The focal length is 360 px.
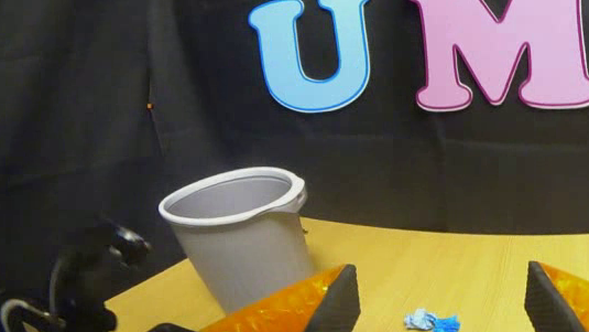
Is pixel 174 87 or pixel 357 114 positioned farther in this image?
pixel 174 87

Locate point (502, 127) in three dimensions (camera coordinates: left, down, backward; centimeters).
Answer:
(-38.8, -7.8, -57.6)

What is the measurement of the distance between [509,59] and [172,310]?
2.766 ft

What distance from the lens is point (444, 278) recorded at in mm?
564

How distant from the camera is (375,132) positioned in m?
0.754

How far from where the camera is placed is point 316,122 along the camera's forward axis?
846 millimetres

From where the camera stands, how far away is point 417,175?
73.1 centimetres

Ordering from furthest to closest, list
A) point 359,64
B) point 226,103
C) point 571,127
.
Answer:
point 226,103
point 359,64
point 571,127

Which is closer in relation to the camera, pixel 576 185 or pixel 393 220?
pixel 576 185

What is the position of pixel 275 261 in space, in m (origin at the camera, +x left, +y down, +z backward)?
(0.034, 0.151, -0.487)

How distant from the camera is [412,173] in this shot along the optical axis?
738mm

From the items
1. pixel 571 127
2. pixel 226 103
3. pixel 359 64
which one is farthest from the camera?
pixel 226 103

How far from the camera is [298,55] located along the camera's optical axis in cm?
81.0

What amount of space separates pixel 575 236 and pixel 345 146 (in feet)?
1.854

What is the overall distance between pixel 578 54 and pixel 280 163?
0.774 metres

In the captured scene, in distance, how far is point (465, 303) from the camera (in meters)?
0.483

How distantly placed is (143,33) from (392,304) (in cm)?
116.3

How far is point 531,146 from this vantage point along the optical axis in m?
0.553

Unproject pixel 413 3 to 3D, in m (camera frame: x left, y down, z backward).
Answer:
(-0.215, -0.363, -0.598)

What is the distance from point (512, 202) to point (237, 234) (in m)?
0.541

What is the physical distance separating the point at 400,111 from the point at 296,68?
0.937 feet

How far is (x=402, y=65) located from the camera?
0.661m

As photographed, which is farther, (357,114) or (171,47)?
(171,47)
